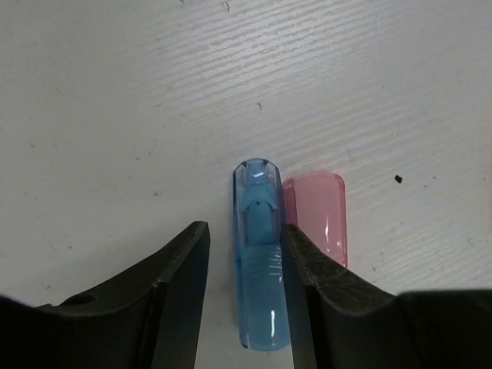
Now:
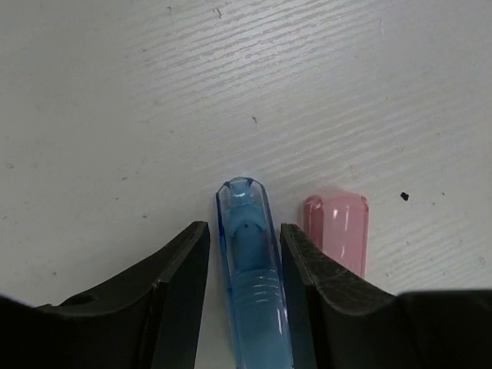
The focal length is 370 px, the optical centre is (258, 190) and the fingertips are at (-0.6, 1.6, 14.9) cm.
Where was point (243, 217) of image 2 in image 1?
[256, 195]
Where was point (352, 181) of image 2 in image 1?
[349, 164]
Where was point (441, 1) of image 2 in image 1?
out of view
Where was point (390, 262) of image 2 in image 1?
[385, 241]
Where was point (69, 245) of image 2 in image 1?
[85, 220]
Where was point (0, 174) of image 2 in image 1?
[21, 153]
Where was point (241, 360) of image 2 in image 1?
[244, 330]
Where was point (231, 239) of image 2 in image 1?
[243, 214]
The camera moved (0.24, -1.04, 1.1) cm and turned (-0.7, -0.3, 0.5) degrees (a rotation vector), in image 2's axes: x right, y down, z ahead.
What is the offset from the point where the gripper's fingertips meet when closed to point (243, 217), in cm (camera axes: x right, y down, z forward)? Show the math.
Match in image 1: (256, 195)
Lens distortion: small
Corrected for the turn = (256, 195) rotated by (0.7, 0.3, -0.5) degrees = (258, 190)
Parallax in y = 190 − 217 = -27 px
Pixels from centre = 190 − 190 = 0 px
Depth = (focal length × move down − pixels from centre × move ahead) / parallax = (370 × (-1.04) − 0 × 1.1) / (-27) = (-384.8 − 0) / (-27) = -384.8 / (-27) = 14.3 cm
Right of the camera = (x − centre x) × depth / focal length = (243 − 258) × 14.3 / 370 = -0.6 cm
Down from the camera = (y − centre y) × depth / focal length = (217 − 190) × 14.3 / 370 = 1.0 cm
From the fingertips = (right, down, depth) − fingertips = (-0.6, 1.0, 14.3) − (-0.6, 1.6, 14.9) = (0.0, -0.6, -0.6) cm
Between the fingers? yes
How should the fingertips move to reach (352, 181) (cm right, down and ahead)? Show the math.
Match in image 1: (349, 164)
Lens distortion: small
Corrected for the turn = (349, 164) rotated by (0.7, 0.3, -0.5) degrees = (351, 159)
Parallax in y = 159 − 181 = -22 px
Pixels from centre = 159 − 190 = -31 px
Depth = (focal length × move down − pixels from centre × move ahead) / parallax = (370 × (-1.04) − (-31) × 1.1) / (-22) = (-384.8 − (-34.1)) / (-22) = -350.7 / (-22) = 15.9 cm
Right of the camera = (x − centre x) × depth / focal length = (352 − 258) × 15.9 / 370 = 4.0 cm
Down from the camera = (y − centre y) × depth / focal length = (181 − 190) × 15.9 / 370 = -0.4 cm
From the fingertips = (right, down, depth) − fingertips = (4.0, -0.4, 15.9) − (-0.6, 1.6, 14.9) = (4.6, -2.0, 1.0) cm
Between the fingers? no
